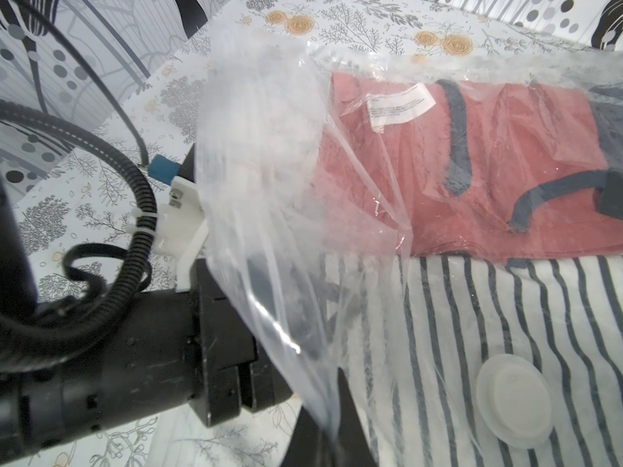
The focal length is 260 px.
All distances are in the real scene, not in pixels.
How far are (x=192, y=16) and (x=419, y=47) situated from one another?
1.189ft

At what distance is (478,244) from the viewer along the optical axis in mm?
200

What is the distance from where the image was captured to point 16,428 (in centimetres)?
9.3

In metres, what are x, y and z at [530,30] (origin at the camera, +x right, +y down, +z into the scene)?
(0.299, -0.258, 0.338)

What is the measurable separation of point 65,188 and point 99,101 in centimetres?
14.8

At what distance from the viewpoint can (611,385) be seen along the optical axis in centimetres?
17.6

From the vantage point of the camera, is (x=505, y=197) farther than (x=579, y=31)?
No

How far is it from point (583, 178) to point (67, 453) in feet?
1.459

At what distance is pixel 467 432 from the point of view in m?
0.178

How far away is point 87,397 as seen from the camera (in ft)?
0.335

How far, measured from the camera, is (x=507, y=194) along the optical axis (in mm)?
199

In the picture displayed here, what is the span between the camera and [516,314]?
19.3 centimetres

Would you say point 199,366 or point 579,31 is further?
point 579,31

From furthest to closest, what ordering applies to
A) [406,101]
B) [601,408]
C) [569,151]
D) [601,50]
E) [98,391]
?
1. [601,50]
2. [406,101]
3. [569,151]
4. [601,408]
5. [98,391]

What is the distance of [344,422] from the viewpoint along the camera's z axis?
0.068m

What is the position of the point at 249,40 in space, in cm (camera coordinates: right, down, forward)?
(-8.2, -24.5, 36.2)

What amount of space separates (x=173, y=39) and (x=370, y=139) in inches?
15.31

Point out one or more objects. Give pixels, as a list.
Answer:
- vacuum bag [264, 202]
